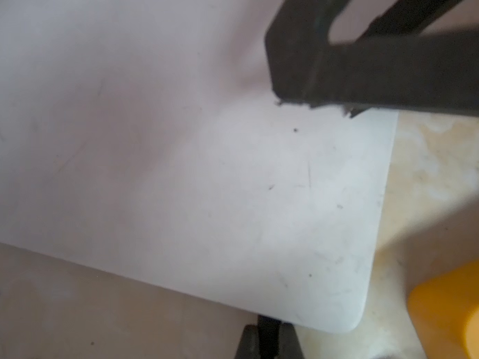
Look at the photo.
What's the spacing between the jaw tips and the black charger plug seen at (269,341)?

About 0.4 cm.

